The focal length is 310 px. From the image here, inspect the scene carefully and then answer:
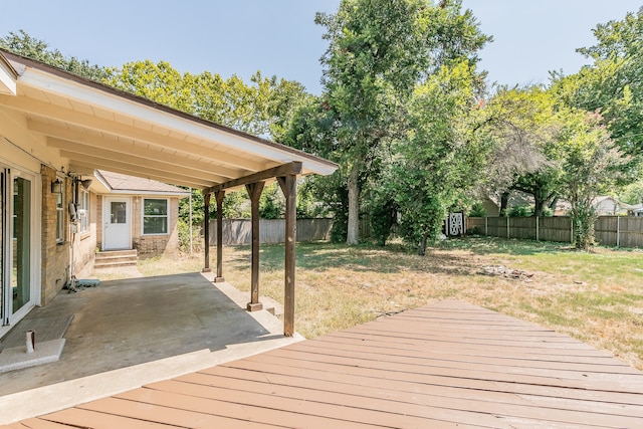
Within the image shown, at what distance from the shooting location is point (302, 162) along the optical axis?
3875mm

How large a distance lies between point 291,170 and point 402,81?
1150cm

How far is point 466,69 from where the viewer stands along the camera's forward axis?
10680 mm

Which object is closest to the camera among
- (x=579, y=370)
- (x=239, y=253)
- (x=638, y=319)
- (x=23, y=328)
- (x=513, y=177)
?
(x=579, y=370)

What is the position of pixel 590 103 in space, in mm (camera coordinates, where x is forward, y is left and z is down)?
(17344, -15192, -6247)

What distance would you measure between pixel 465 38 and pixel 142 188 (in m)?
16.2

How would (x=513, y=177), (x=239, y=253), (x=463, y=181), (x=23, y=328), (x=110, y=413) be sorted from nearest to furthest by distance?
(x=110, y=413)
(x=23, y=328)
(x=463, y=181)
(x=239, y=253)
(x=513, y=177)

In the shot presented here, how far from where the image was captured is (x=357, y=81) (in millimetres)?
13156

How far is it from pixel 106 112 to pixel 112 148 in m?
1.70

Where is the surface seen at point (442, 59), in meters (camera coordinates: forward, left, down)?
(15.62, -6.17, -7.88)

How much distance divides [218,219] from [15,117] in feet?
12.7

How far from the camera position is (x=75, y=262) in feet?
23.0

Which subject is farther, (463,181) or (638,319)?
(463,181)

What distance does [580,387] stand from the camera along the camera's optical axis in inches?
95.6

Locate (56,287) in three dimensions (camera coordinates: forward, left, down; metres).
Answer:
(5.69, 4.91, 1.36)

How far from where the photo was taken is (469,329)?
381 centimetres

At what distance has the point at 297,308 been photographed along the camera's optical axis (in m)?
5.68

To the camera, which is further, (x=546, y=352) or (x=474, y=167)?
(x=474, y=167)

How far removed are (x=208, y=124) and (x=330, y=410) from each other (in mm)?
2799

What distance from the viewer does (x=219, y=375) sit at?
8.94 feet

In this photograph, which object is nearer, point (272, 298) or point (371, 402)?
point (371, 402)

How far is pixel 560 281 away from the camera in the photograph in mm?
7734

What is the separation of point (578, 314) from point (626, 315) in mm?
738
